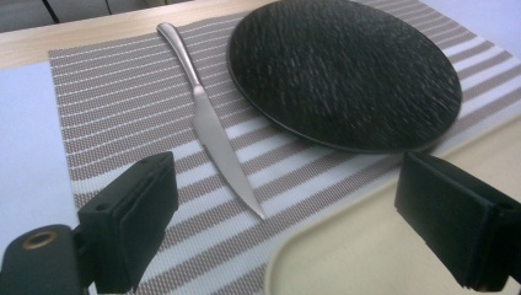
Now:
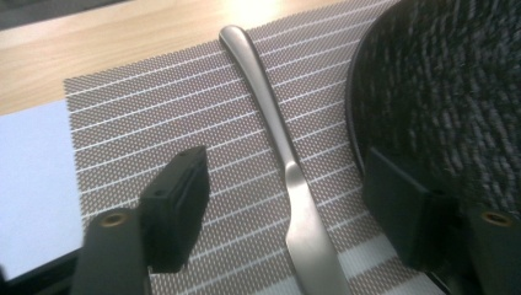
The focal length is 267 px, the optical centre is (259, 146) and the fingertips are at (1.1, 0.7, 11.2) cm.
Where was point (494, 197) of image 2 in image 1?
[315, 94]
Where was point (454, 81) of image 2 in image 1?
[298, 46]
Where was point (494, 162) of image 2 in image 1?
[317, 81]
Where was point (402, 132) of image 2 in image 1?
[263, 66]
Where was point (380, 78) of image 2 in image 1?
[250, 40]
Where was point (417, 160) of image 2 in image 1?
[271, 78]
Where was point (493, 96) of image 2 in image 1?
[320, 52]
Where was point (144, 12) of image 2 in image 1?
[106, 23]
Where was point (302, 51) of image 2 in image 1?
[210, 36]
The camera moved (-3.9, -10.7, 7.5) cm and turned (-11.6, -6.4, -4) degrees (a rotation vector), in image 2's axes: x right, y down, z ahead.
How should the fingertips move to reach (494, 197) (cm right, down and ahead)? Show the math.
Match in image 1: (315, 94)
Lens distortion: small
Corrected for the turn = (315, 94) rotated by (11.6, 6.4, 4) degrees = (358, 38)
Parallax in y = 38 - 197 = -159 px
Pixels from centre = 38 - 146 = -108 px
Depth = (focal length × move down - pixels from centre × move ahead) / parallax = (267 × (-10.7) - (-108) × 7.5) / (-159) = (-2856.9 - (-810)) / (-159) = -2046.9 / (-159) = 12.9 cm
Right of the camera ≈ 11.5 cm
Down from the camera ≈ 2.5 cm
Offset = (right, down, depth) - fingertips = (11.5, 2.5, 12.9) - (1.1, 0.7, 11.2) = (10.4, 1.8, 1.7) cm
Between the fingers? no
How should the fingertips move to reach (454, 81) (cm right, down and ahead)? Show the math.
Match in image 1: (298, 46)
Lens distortion: small
Corrected for the turn = (298, 46) rotated by (11.6, 6.4, 4) degrees = (345, -21)
Parallax in x = 345 - 454 = -109 px
Pixels from centre = 345 - 259 = 86 px
Depth = (focal length × move right - pixels from centre × move ahead) / parallax = (267 × (-3.9) - 86 × 7.5) / (-109) = (-1041.3 - 645) / (-109) = -1686.3 / (-109) = 15.5 cm
Right of the camera ≈ 11.5 cm
Down from the camera ≈ -3.8 cm
Offset = (right, down, depth) - fingertips = (11.5, -3.8, 15.5) - (1.1, 0.7, 11.2) = (10.4, -4.5, 4.3) cm
Between the fingers? no
